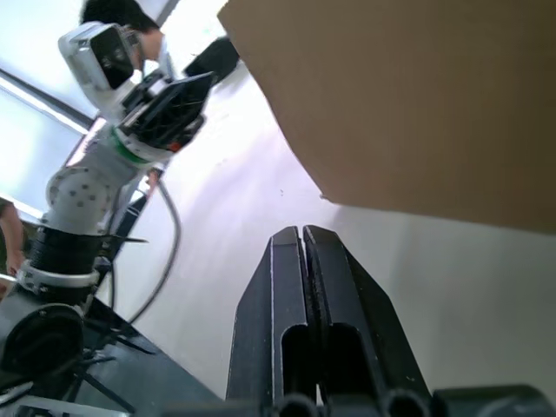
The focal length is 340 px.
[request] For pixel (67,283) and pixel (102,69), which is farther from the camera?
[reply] pixel (67,283)
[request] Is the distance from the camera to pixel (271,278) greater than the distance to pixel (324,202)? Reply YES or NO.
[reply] NO
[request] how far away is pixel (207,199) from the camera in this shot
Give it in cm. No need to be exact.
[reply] 45
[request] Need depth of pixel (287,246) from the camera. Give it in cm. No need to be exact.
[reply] 8
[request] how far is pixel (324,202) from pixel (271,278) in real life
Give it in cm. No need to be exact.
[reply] 20
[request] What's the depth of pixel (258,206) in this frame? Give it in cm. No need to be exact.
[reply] 34
